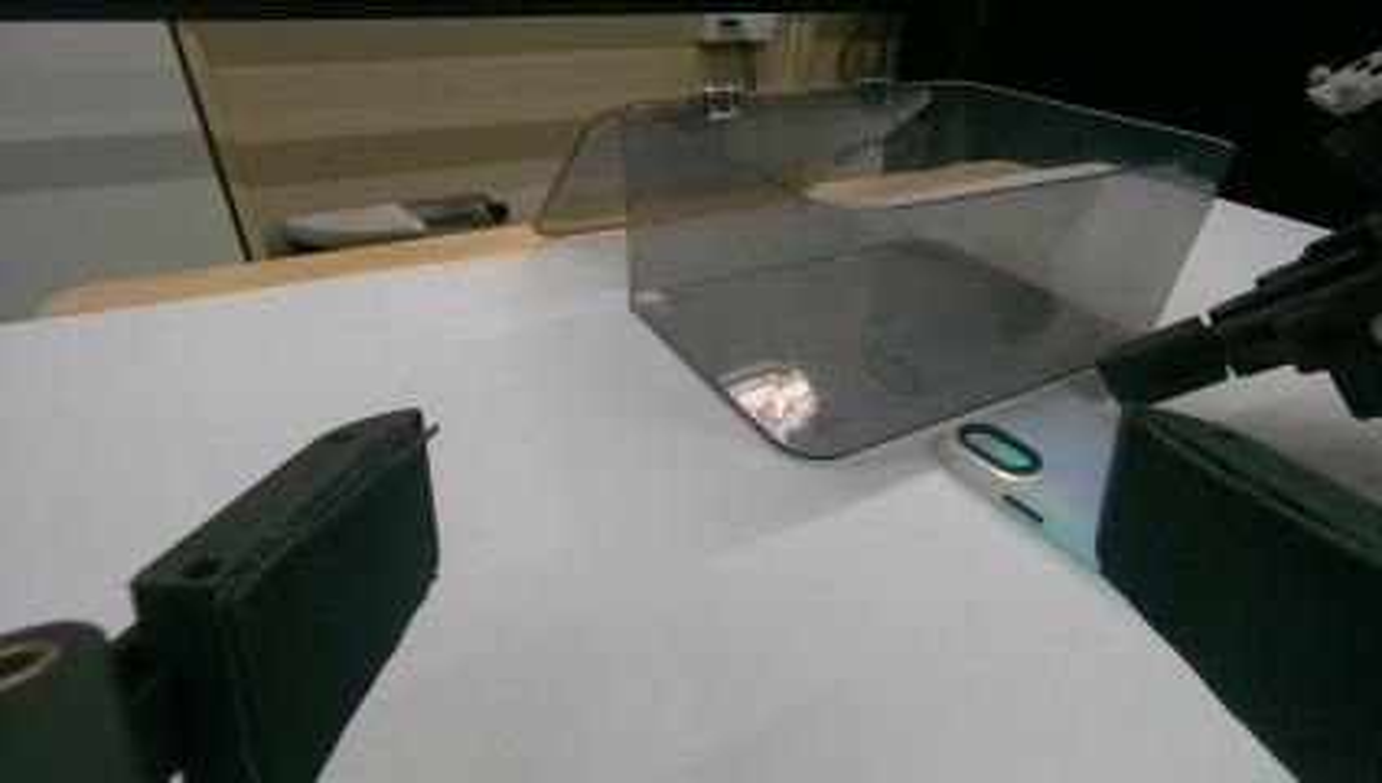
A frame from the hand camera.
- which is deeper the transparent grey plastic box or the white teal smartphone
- the white teal smartphone
